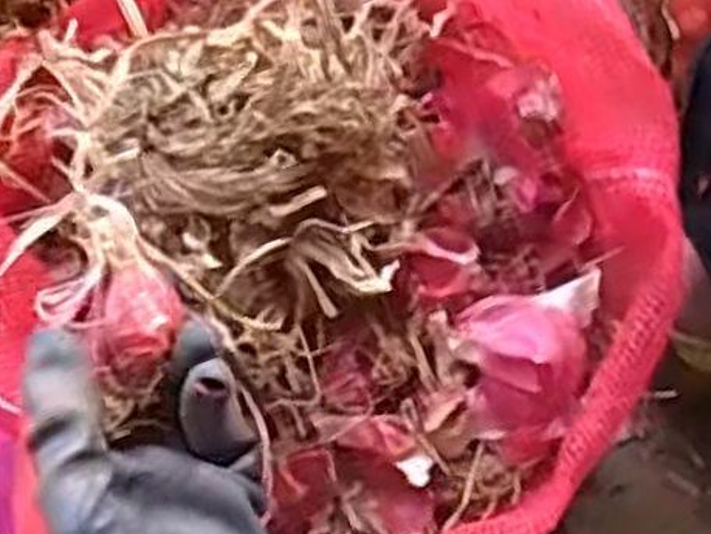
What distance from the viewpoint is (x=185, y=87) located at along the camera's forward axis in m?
0.43

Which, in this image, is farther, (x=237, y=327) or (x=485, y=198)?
(x=485, y=198)

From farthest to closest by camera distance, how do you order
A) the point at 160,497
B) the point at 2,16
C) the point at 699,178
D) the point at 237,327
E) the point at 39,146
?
the point at 699,178 > the point at 2,16 > the point at 39,146 > the point at 237,327 > the point at 160,497

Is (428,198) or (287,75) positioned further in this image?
(428,198)

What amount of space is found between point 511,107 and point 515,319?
0.10 m

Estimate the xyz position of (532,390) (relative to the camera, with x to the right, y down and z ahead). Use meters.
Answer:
(0.075, 0.053, 0.454)

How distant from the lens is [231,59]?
436mm

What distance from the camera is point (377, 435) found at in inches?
17.96

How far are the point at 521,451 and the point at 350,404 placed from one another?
7.7 cm

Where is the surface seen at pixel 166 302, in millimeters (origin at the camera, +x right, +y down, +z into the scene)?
(-68, 13, 391)

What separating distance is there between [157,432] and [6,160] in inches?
5.87

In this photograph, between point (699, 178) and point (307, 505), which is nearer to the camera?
point (307, 505)

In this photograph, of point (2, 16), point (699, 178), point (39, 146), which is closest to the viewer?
point (39, 146)

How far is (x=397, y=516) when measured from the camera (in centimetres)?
45.8

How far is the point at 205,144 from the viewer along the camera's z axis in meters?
0.42

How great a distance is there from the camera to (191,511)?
0.39m

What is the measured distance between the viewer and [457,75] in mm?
492

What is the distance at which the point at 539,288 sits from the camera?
48.7 centimetres

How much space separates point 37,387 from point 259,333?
101 mm

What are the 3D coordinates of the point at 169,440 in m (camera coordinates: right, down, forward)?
(-0.067, 0.063, 0.396)

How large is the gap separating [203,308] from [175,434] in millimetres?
47

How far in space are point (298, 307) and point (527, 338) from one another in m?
0.10

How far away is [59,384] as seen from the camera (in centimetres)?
35.4
